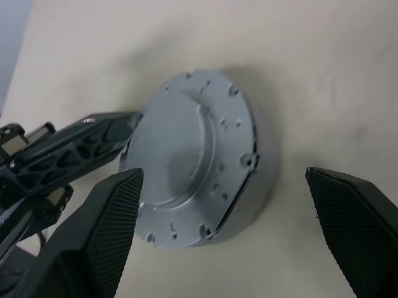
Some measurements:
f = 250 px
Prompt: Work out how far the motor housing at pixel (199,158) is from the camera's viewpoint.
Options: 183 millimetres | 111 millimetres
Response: 111 millimetres

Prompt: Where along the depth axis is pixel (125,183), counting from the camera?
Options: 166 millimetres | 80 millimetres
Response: 80 millimetres

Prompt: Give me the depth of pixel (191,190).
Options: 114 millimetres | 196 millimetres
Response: 114 millimetres

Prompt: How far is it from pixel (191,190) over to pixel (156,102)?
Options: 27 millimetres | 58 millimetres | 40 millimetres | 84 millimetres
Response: 58 millimetres

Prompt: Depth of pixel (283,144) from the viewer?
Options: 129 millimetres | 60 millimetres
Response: 129 millimetres

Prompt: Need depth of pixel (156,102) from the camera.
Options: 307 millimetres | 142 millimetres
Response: 142 millimetres

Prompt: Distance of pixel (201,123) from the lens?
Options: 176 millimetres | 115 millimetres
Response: 115 millimetres

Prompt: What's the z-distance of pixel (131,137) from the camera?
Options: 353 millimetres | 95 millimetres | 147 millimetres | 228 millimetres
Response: 147 millimetres

